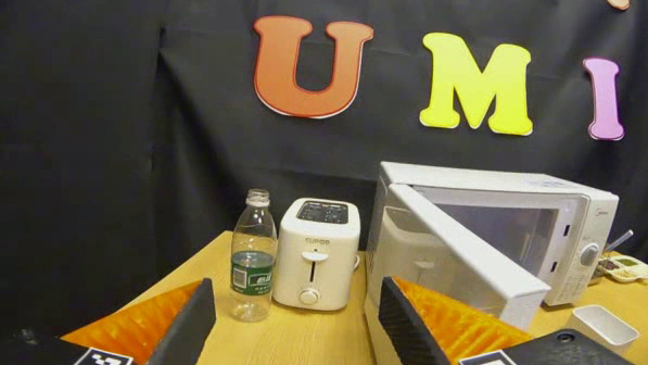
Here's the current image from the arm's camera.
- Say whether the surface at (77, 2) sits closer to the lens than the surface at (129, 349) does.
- No
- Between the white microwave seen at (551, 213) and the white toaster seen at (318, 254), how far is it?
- About 15.0 inches.
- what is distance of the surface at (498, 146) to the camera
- About 33.9 inches from the camera.
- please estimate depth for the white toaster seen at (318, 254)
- 18.5 inches or so.
